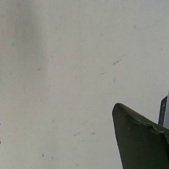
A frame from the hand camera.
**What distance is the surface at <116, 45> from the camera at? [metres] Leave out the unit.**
0.368

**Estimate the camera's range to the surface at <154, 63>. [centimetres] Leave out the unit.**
49.1

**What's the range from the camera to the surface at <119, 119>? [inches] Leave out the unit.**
5.5

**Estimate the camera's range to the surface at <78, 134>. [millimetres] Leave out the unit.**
362

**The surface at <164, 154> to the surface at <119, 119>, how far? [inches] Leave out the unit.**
2.3

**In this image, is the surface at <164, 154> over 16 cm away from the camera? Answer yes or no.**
no

